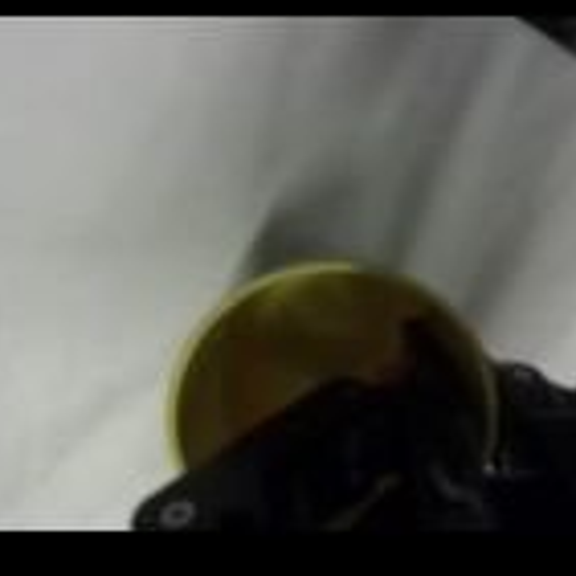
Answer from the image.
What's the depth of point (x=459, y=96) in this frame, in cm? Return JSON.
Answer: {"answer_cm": 18.4}
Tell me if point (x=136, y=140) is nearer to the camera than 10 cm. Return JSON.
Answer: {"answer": false}
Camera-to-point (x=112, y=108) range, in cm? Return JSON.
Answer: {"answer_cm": 17.9}
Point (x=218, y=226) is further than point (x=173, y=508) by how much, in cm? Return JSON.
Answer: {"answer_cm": 10.2}
